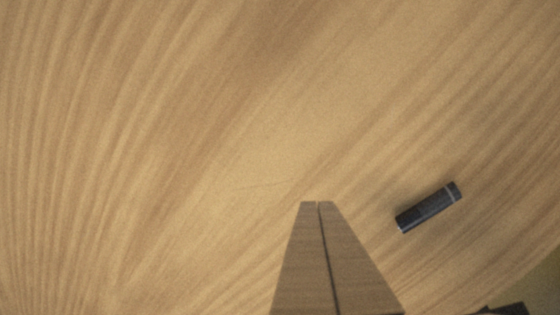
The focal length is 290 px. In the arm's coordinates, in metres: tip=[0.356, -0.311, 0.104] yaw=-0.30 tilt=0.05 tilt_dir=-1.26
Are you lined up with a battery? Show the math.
Battery: at (428, 207)
Spot straight below the gripper: (306, 142)
Offset right in the picture ≈ 0.084 m
Offset up in the picture ≈ -0.042 m
Picture right, in the arm's axes = (cos(yaw), sin(yaw)) = (cos(-0.30), sin(-0.30)) = (0.955, -0.296)
Picture up, in the arm's axes = (-sin(yaw), cos(yaw)) = (0.296, 0.955)
Move = offset right × picture right + offset up × picture up = 0.084 × (0.955, -0.296) + (-0.042) × (0.296, 0.955) = (0.068, -0.065) m
Target = tip + move = (0.356, -0.311) + (0.068, -0.065) = (0.424, -0.376) m
Length of the move = √(0.068² + (-0.065)²) = 0.094 m
Lined up (within 0.02 m)? 0.094 ≥ 0.02, so no
